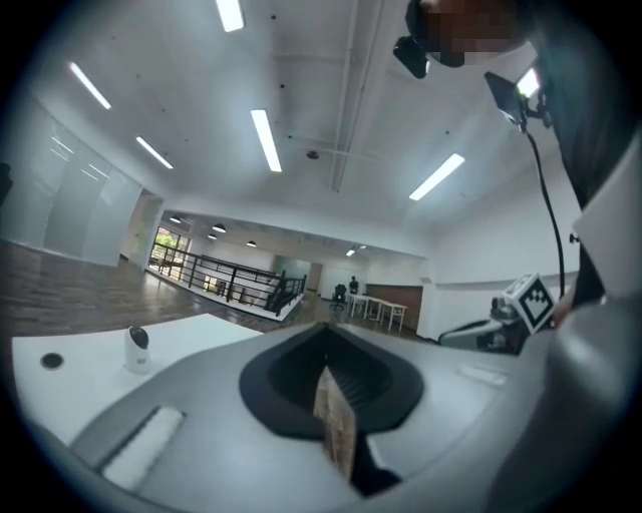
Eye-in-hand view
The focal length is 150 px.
Relative to the camera, the point at (311, 125) sits at a depth of 6.6 feet.
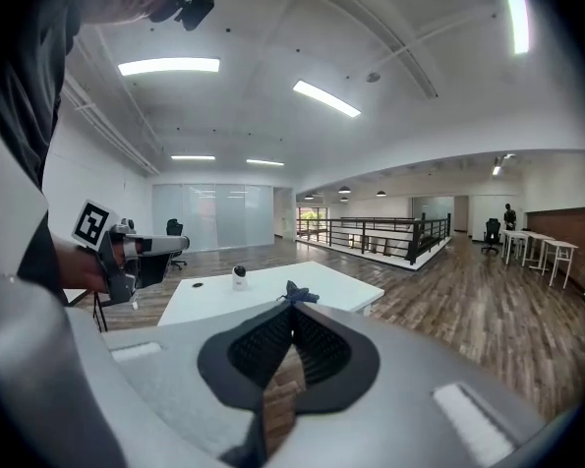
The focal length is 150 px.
Relative to the camera, the point at (407, 318) sits at a depth of 4.0 feet.
